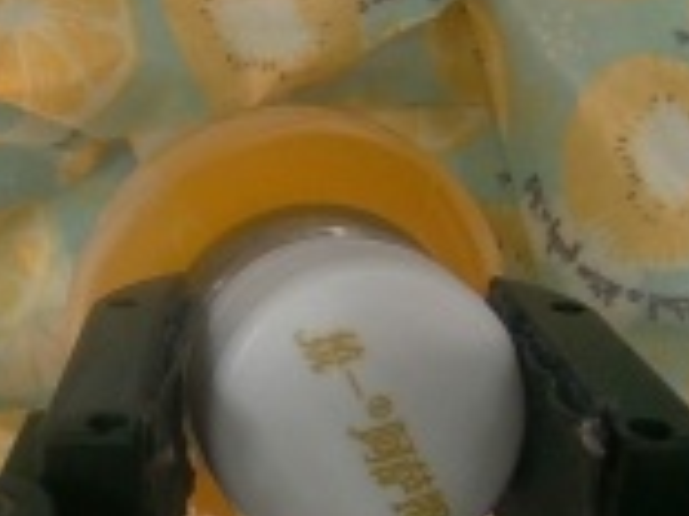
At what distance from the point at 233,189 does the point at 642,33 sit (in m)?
0.126

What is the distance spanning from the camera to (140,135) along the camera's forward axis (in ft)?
0.637

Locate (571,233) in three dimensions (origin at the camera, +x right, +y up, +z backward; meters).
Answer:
(0.050, 0.005, -0.224)

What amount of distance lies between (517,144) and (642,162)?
30 millimetres

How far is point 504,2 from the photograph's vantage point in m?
0.227

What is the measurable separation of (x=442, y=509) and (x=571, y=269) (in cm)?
14.2

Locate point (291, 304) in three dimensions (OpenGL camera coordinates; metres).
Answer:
(-0.005, -0.004, -0.089)

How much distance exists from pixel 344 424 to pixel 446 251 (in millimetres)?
59

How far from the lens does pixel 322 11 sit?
20.5 cm

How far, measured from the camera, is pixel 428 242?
144mm

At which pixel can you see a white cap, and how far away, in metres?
[362,424], 0.090 metres

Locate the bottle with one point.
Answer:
(300, 202)

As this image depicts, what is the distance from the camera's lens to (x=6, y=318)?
24.3 centimetres

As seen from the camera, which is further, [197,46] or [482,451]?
[197,46]

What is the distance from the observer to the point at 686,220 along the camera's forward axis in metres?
0.213

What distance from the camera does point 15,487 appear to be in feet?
0.231

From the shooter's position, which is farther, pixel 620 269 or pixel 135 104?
pixel 620 269

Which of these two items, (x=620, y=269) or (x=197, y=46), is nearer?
(x=197, y=46)

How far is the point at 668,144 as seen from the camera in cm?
21.5
